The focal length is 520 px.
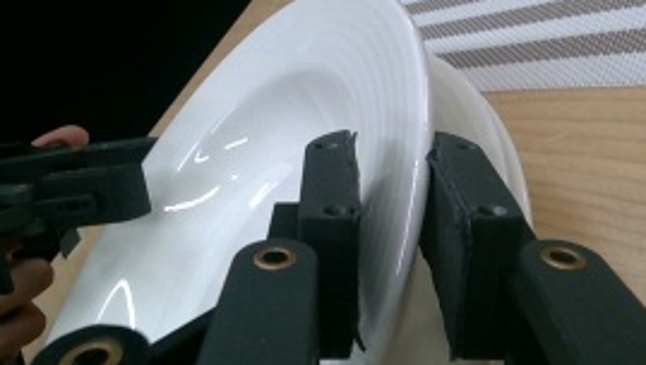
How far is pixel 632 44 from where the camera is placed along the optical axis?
170 mm

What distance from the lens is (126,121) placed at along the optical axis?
4.034 ft

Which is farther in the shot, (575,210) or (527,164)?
(527,164)

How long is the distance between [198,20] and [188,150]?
1.092 meters

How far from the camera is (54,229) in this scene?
21.9cm

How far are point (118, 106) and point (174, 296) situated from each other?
1.090 m

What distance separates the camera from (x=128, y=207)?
0.724 ft

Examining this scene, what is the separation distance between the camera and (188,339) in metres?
0.068

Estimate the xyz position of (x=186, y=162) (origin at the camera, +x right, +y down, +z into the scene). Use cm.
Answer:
(-6.1, -1.0, 23.7)

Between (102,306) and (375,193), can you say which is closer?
(375,193)

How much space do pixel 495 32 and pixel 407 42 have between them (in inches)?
5.11

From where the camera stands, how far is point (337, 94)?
0.173 m

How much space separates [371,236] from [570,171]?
0.315 feet

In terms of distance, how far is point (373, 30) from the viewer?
14.8cm

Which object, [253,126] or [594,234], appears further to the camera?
[253,126]

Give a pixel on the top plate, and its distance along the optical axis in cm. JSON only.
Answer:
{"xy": [320, 85], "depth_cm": 18.3}

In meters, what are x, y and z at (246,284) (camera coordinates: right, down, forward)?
(-0.010, 0.013, 0.067)

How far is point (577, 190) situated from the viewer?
6.13 inches
